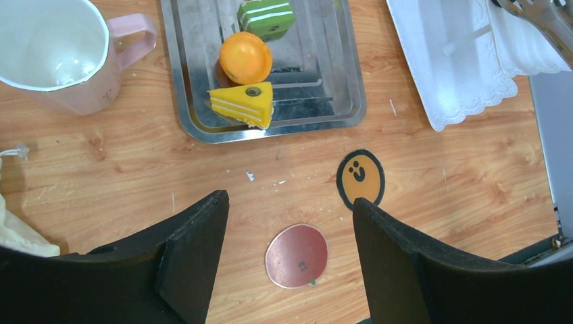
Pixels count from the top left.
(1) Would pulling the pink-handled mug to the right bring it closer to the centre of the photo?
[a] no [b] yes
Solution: b
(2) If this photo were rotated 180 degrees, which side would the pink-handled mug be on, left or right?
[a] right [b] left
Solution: a
